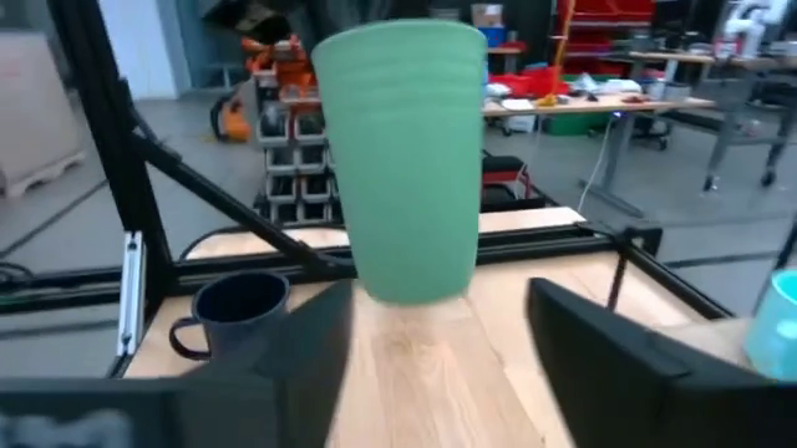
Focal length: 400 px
The up/down offset of the green cup at (400,67) from the tool axis, in the tool frame, is 5.8 cm up.
Aligning the claw with the black mug at (239,306) in the end effector's frame takes 19.6 cm left and 19.5 cm down.
To be in line with the green cup at (400,67), the fingertips should slide 1.1 cm left.
The forward offset of the black mug at (239,306) from the gripper's fingertips along the approach axis is 30.4 cm.
